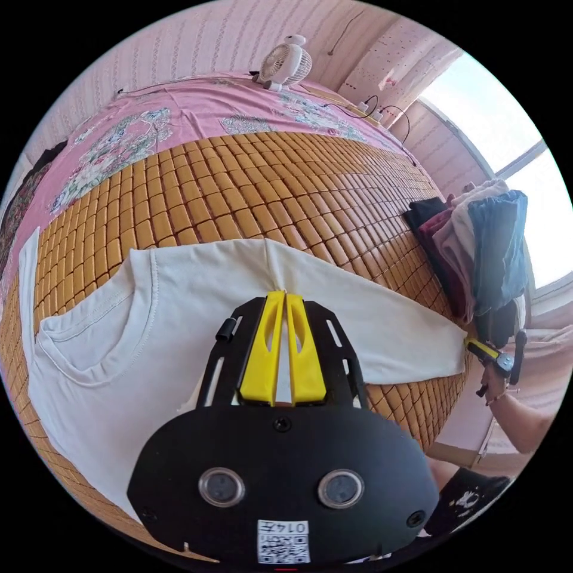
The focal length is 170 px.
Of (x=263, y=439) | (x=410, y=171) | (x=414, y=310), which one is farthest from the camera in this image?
(x=410, y=171)

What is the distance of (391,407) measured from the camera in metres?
0.183

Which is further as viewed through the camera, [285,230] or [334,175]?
[334,175]

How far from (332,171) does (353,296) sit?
236 mm

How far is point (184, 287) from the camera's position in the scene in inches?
5.50

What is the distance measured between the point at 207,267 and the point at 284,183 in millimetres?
165

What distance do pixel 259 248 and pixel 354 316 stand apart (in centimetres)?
13.6

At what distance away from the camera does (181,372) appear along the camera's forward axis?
125 mm

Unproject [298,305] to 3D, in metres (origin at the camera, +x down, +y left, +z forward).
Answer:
(0.009, -0.007, 0.109)

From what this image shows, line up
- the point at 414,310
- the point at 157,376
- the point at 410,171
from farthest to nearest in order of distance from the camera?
the point at 410,171 → the point at 414,310 → the point at 157,376

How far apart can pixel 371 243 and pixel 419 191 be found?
437 mm

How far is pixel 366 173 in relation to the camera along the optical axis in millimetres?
297

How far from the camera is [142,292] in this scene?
0.396 feet

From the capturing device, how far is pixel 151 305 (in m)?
0.125

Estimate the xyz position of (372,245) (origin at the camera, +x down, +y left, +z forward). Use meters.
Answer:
(-0.072, -0.132, 0.237)

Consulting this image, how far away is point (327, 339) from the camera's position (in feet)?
0.275

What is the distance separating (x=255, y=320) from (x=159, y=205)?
19.5 centimetres

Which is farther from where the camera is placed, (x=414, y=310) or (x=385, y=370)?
(x=414, y=310)

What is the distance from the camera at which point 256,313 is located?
3.88 inches

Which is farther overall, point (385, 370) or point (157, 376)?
point (385, 370)

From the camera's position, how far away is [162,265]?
13.1 centimetres

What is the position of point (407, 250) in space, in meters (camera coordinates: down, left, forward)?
(-0.079, -0.233, 0.271)

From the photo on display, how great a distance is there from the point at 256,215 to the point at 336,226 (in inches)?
4.42
